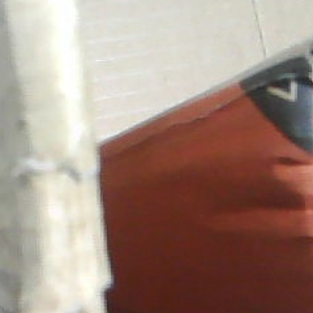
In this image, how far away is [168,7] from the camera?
308mm

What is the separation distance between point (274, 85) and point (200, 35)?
0.185 meters

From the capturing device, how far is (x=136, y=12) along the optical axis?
0.988ft

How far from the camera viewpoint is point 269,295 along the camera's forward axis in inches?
5.62

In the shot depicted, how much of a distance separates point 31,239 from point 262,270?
0.233 feet

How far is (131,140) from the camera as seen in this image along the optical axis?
0.178 metres

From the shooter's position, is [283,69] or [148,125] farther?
[148,125]

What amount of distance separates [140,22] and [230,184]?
0.173 m

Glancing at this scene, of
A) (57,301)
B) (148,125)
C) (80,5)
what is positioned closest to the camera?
(57,301)

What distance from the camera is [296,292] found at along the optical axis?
0.135 m

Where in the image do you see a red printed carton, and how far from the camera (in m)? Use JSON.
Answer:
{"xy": [222, 267], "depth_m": 0.155}

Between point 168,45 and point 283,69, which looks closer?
point 283,69

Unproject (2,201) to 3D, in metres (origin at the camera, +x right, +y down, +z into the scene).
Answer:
(-0.026, 0.008, 0.106)

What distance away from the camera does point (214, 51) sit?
313 millimetres

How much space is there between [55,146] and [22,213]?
0.034 feet

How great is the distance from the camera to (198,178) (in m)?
0.152

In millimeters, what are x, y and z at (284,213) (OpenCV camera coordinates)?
(25, 11, 132)

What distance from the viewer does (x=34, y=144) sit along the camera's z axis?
0.084 m
